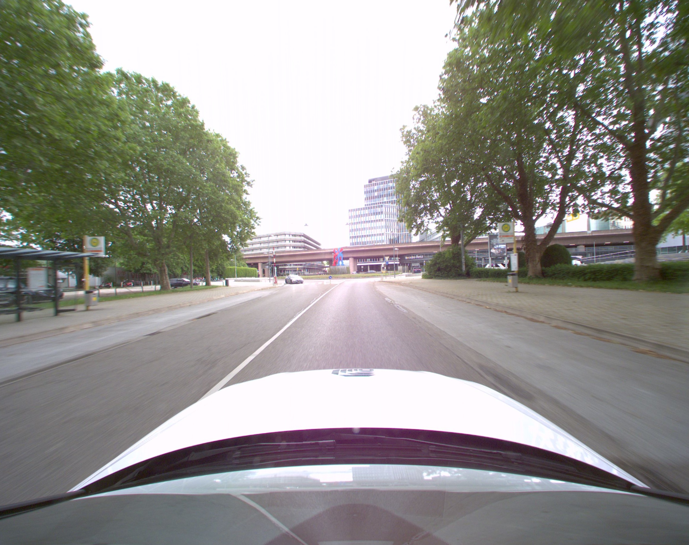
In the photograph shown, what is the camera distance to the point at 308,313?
9781mm

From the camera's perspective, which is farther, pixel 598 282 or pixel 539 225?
pixel 539 225

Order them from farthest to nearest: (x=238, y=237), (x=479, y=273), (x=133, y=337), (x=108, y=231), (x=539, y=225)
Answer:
(x=238, y=237)
(x=479, y=273)
(x=108, y=231)
(x=539, y=225)
(x=133, y=337)

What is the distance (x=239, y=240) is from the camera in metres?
36.8

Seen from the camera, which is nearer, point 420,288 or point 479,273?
point 420,288

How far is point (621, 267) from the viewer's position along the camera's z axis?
14.1 m

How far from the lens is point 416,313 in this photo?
30.1 ft

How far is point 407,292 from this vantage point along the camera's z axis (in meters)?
17.4

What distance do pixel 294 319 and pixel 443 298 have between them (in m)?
8.02

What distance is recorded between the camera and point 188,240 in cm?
2480

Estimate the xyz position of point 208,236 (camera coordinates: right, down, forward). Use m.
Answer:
(-14.72, -3.54, 26.86)

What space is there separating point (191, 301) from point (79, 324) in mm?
6799

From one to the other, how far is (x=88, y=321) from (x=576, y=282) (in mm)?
23853

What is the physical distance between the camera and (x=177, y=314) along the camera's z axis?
1168 centimetres

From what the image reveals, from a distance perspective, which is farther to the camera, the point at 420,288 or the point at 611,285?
the point at 420,288

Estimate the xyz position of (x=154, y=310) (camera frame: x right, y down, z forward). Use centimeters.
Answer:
(-923, 185, 1222)

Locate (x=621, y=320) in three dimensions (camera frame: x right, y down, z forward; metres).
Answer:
(6.06, 1.09, 5.75)

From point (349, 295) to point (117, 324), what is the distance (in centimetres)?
1129

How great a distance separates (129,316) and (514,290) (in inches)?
682

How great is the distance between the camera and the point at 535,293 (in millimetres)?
11520

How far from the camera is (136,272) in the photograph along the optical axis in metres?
47.5

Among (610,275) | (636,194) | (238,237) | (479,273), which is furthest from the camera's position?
(238,237)

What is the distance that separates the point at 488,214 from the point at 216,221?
27.4 metres
